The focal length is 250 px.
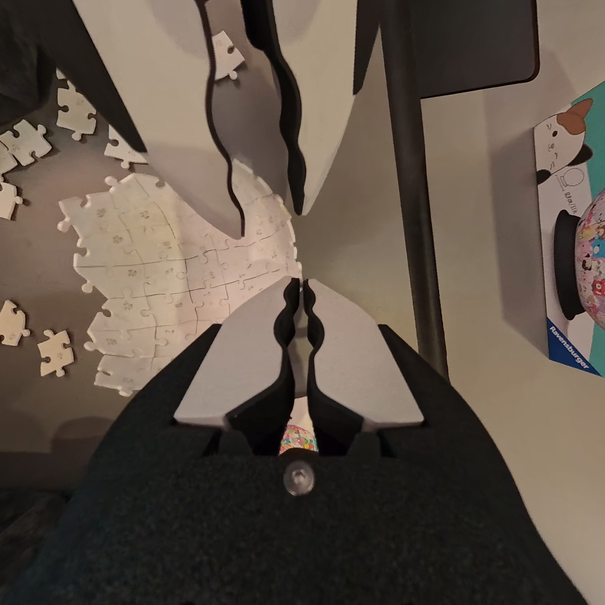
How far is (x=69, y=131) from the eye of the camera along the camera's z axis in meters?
0.196

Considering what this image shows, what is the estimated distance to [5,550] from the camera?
0.561 feet

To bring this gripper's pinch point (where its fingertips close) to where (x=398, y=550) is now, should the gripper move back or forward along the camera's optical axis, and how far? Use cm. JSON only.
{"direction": "back", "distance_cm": 10.2}

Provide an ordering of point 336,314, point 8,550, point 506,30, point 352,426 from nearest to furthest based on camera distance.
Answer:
1. point 352,426
2. point 336,314
3. point 8,550
4. point 506,30

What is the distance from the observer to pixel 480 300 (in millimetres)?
213

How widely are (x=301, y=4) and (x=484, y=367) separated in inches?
10.10

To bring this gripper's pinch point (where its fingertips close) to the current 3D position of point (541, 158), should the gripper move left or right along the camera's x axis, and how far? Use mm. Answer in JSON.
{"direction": "right", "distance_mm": 186}

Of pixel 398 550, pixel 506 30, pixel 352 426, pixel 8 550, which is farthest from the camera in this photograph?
pixel 506 30

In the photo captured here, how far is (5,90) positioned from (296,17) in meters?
0.246

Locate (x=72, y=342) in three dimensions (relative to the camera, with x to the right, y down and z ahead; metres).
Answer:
(-0.191, 0.034, 0.211)

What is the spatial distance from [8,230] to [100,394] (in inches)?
5.89

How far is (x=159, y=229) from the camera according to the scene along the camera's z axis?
168mm

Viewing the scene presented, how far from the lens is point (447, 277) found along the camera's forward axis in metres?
0.211

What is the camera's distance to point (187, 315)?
18.5 centimetres

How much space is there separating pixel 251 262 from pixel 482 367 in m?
0.213

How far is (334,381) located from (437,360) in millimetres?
182

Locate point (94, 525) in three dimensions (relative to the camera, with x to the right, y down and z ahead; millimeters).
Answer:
(-37, 40, 45)

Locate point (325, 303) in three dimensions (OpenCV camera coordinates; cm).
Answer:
(0.9, 0.0, 10.5)

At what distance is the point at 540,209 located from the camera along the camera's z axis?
204 millimetres

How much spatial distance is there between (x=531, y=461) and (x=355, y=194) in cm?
28.1

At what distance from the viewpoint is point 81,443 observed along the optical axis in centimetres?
21.9

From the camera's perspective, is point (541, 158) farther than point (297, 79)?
Yes

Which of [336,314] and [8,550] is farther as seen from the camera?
[8,550]

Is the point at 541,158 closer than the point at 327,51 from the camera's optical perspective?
No

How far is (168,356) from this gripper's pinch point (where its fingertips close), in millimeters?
103

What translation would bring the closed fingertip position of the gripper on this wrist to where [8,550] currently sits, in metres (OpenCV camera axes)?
(-0.198, 0.178, 0.028)

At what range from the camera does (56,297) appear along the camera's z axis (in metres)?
0.208
